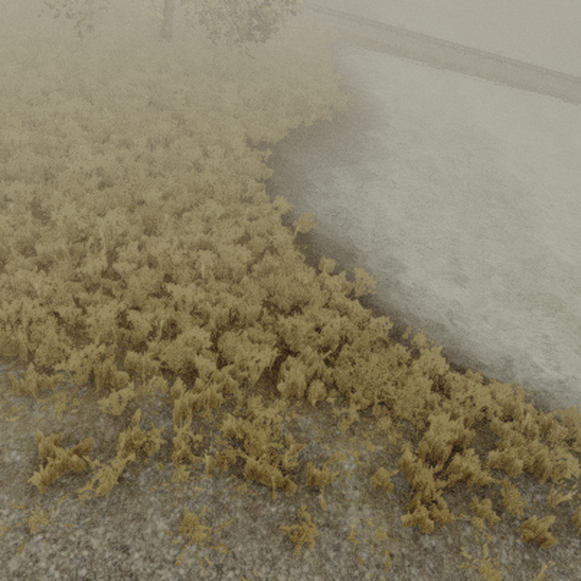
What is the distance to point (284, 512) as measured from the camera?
230 inches

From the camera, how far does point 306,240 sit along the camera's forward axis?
1045 cm

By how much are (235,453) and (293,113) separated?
12657 millimetres

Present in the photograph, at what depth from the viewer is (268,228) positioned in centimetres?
1020

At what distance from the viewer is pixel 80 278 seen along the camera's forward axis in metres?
8.29

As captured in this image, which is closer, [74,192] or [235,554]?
[235,554]

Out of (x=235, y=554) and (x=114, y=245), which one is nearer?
(x=235, y=554)

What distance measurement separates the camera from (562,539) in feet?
20.2

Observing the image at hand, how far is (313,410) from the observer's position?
703 centimetres

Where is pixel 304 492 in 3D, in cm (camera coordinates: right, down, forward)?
(21, 248, 606)

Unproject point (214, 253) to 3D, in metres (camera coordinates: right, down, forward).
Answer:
(-1.51, -0.80, 9.42)

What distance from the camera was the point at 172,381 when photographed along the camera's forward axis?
701 centimetres

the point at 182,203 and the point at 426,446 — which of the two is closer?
the point at 426,446

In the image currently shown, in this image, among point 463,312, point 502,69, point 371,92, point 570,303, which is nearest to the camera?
point 463,312

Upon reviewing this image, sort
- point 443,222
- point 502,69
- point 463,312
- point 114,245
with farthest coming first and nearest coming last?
point 502,69, point 443,222, point 463,312, point 114,245

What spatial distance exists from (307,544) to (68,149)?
33.5 feet

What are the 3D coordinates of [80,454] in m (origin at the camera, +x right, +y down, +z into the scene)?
(-2.46, 1.90, 5.90)

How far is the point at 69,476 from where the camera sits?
5742mm

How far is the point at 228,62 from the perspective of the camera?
684 inches

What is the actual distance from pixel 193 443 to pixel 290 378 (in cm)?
160

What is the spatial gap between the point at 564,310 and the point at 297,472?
26.7 feet

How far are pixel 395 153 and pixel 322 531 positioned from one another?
503 inches
